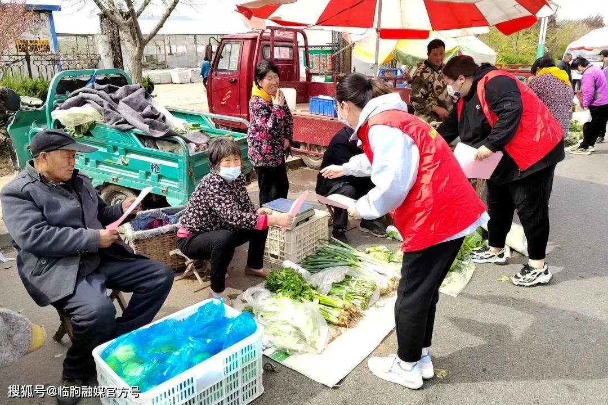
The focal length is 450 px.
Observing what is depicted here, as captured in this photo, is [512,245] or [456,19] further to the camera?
[456,19]

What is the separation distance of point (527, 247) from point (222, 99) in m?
6.14

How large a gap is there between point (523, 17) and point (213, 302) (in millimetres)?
4706

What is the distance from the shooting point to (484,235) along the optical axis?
15.8ft

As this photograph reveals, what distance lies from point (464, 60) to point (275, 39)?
5.28m

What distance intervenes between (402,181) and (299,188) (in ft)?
15.3

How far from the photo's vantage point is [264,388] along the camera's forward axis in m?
2.62

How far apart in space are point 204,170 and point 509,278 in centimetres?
305

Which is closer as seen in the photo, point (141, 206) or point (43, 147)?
point (43, 147)

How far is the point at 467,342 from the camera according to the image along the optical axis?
10.1 ft

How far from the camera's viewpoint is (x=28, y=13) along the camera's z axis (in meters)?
10.4

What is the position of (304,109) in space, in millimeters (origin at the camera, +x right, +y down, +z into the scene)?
(5, -1554, 7582)

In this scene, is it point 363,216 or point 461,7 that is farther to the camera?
point 461,7

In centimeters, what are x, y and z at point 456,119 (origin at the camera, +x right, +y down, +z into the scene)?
(138, -75, 407)

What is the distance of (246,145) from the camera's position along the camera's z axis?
5.11 meters

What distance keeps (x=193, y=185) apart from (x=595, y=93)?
7.99 meters

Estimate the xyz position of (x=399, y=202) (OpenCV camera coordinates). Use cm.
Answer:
(47, 0, 224)

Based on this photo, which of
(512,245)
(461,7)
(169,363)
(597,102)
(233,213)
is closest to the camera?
(169,363)

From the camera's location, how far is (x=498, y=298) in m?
3.65

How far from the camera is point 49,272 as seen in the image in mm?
2428

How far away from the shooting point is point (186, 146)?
14.3 feet

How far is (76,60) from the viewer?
11359 mm

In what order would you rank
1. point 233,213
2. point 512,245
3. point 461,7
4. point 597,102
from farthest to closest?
point 597,102 → point 461,7 → point 512,245 → point 233,213
